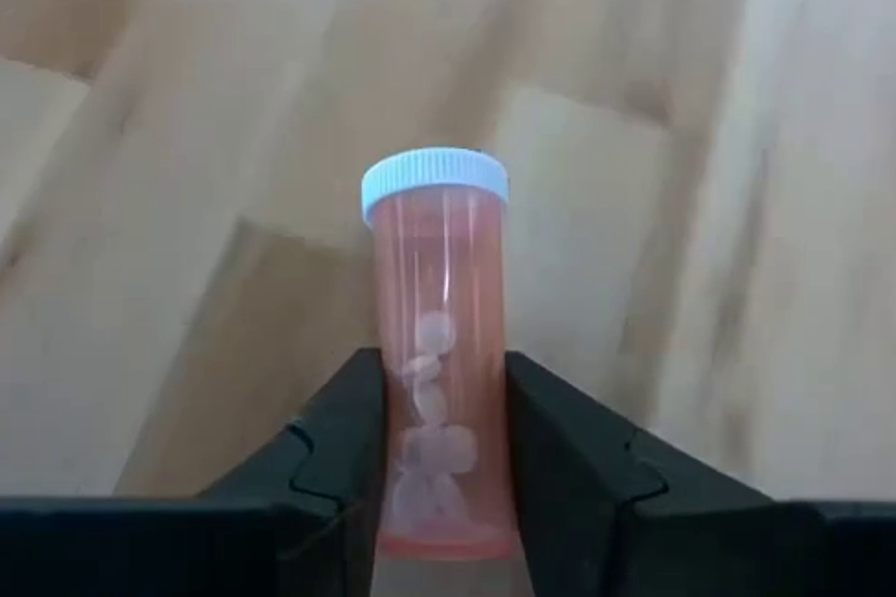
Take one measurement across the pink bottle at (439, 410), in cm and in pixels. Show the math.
Actual size: about 6.5 cm
Edge pixels: (434, 149), (442, 558)
Size in pixels = sqrt((442 - 434)^2 + (558 - 149)^2) = 409 px
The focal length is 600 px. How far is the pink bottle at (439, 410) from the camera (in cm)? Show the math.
Depth = focal length * actual size / size in pixels = 600 * 6.5 / 409 = 9.5 cm
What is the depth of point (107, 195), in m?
0.119
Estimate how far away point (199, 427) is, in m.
0.106
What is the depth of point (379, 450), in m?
0.081
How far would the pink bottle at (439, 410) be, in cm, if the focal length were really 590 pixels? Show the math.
Depth = focal length * actual size / size in pixels = 590 * 6.5 / 409 = 9.4 cm
